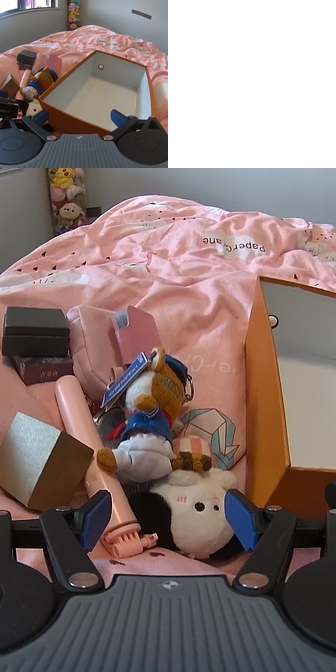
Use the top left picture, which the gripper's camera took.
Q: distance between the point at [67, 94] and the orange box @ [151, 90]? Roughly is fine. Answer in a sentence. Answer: The distance is about 23 cm.
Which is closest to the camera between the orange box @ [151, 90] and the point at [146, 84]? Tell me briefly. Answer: Looks like the orange box @ [151, 90].
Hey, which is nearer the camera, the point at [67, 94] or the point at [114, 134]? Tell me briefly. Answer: the point at [114, 134]
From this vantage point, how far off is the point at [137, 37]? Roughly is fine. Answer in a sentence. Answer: Its depth is about 168 cm.
